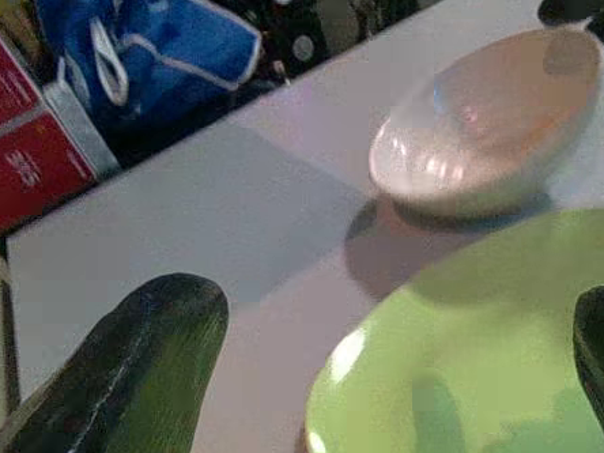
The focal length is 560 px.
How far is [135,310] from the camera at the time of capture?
3.16 inches

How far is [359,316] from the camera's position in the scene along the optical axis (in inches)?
13.15

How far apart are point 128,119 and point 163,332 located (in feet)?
2.553

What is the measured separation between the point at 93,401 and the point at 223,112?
83.4cm

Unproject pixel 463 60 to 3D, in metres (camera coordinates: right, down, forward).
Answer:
(0.124, -0.128, 0.424)

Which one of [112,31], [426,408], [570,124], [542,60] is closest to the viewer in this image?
[426,408]

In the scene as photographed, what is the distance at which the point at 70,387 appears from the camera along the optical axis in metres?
0.066

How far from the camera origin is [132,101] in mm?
796

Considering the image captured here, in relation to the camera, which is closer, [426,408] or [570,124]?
[426,408]

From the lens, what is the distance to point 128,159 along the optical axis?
81.5 cm

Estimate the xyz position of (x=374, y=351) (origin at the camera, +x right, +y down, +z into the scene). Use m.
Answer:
(0.039, 0.066, 0.291)

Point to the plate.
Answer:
[524, 395]

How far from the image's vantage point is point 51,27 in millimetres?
812

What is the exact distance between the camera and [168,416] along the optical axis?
77mm

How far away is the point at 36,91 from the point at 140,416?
28.67 inches

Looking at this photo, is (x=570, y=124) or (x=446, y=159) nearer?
(x=570, y=124)

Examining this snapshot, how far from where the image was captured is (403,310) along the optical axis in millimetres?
308

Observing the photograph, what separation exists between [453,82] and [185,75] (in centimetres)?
49.4
